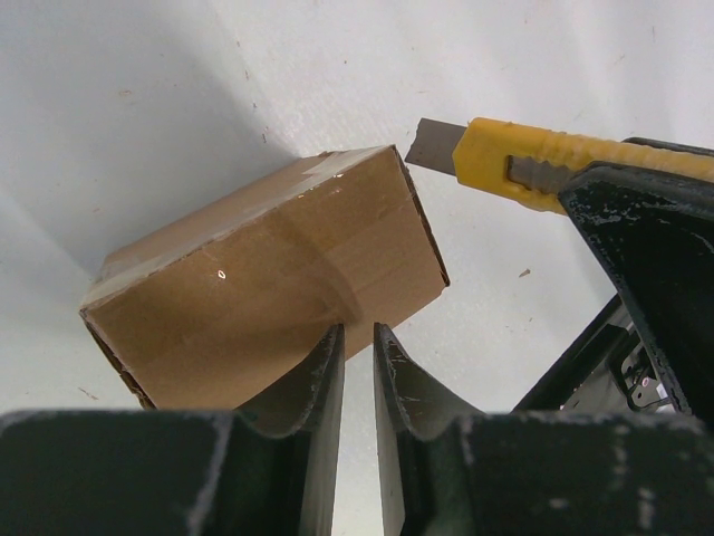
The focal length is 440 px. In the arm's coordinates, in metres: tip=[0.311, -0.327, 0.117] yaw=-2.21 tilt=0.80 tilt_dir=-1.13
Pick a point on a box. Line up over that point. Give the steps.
Box: pixel (202, 312)
Spot straight below the gripper: (350, 320)
Error right in the picture: about -0.049 m
Error up in the picture: about 0.010 m
Picture right, in the arm's axes = (cos(yaw), sin(yaw)) = (cos(-2.21), sin(-2.21)) = (-0.597, -0.803)
Picture up, in the arm's axes = (-sin(yaw), cos(yaw)) = (0.803, -0.597)
Move = error right * picture right + error up * picture up = -0.049 * (-0.597, -0.803) + 0.010 * (0.803, -0.597) = (0.037, 0.033) m
New position = tip + move = (0.311, -0.327) + (0.037, 0.033) = (0.348, -0.294) m
Length of the move = sqrt(0.037^2 + 0.033^2) = 0.050 m
Lined up before moving (within 0.02 m)? 0.050 >= 0.02, so no
